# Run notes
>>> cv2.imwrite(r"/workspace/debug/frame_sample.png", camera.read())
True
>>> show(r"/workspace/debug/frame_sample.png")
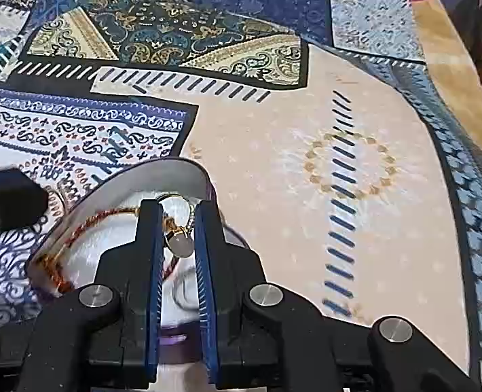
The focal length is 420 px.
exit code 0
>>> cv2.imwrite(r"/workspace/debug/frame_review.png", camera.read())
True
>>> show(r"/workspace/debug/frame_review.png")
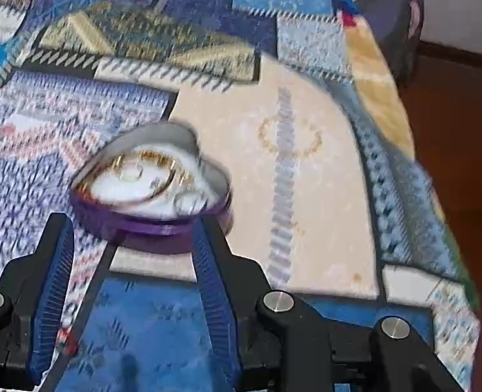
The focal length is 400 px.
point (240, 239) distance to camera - 0.251 metres
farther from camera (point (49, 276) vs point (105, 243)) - point (105, 243)
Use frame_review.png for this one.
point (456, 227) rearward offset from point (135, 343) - 0.944 metres
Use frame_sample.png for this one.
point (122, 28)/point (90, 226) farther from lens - point (122, 28)
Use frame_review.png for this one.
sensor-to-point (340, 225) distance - 0.264 metres
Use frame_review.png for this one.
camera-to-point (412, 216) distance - 0.289 metres
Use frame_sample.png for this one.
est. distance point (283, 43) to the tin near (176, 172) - 0.181 metres
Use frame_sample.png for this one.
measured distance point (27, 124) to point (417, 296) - 0.277 metres
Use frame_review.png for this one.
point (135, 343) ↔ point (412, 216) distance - 0.214 metres
